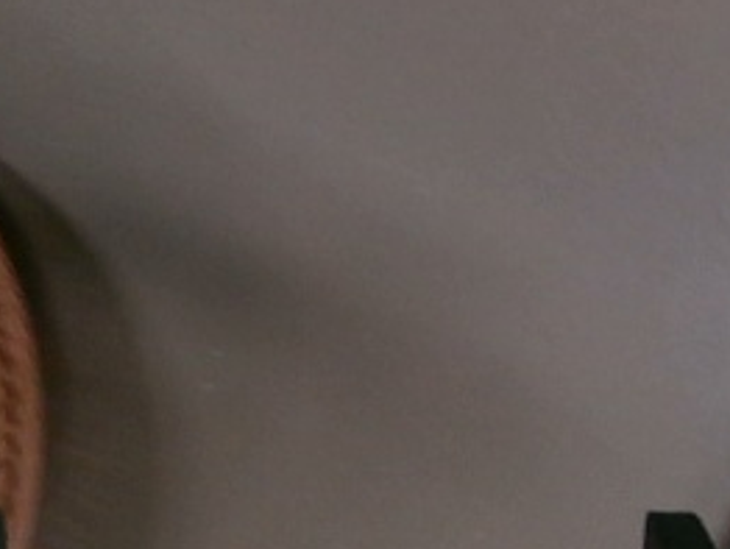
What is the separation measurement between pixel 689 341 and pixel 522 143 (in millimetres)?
102

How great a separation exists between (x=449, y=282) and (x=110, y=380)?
15.0cm

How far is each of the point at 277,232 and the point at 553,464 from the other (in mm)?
146

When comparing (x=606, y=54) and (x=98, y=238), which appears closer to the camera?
(x=606, y=54)

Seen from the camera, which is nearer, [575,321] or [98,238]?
[575,321]

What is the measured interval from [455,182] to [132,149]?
0.453 feet

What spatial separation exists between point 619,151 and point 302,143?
0.130 metres

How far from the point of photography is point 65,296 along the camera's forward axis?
468mm

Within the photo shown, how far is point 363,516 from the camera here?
1.479ft

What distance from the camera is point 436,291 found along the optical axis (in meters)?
0.441

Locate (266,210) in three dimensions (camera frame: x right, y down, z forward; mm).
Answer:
(-41, -27, 451)

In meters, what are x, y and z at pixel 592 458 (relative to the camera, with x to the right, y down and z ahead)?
(0.091, 0.072, 0.434)

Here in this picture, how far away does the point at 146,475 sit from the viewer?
1.527 feet

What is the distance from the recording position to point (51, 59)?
46.4 cm

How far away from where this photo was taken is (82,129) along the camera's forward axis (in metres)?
0.463

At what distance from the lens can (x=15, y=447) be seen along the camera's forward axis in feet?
1.345

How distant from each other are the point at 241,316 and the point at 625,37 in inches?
7.65

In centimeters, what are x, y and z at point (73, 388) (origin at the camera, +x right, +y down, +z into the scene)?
(-12.3, 4.7, 46.9)

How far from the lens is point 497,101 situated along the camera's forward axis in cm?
43.3

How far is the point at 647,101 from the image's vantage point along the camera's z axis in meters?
0.423

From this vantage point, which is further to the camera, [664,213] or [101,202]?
[101,202]
